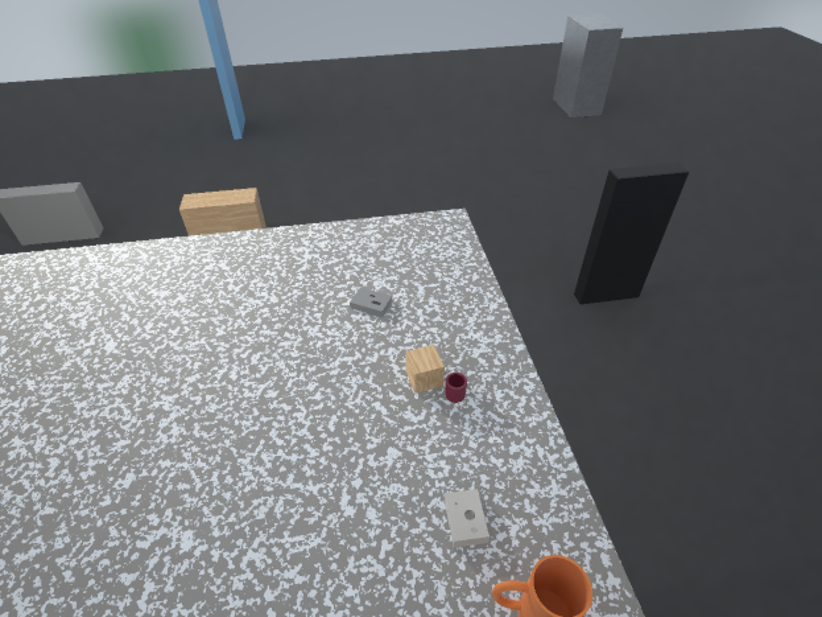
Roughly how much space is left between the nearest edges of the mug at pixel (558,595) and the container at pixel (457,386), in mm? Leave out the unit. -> 293
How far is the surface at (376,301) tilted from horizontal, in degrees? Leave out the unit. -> 2
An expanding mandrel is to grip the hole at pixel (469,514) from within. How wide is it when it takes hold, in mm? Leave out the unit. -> 15
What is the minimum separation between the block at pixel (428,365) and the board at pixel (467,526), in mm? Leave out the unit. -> 192
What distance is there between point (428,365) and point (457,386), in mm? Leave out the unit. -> 69
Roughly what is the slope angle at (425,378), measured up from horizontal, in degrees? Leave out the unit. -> 89
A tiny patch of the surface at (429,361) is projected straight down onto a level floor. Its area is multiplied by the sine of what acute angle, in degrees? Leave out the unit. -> 90
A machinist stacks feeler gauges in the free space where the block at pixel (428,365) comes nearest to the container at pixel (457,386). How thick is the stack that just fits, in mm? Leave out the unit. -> 8
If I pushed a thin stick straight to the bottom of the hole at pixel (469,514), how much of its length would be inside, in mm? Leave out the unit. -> 10
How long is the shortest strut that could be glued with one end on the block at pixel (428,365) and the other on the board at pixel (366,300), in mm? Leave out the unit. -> 142
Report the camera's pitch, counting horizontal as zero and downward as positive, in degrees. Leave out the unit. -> 44
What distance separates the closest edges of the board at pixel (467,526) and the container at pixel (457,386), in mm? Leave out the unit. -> 162
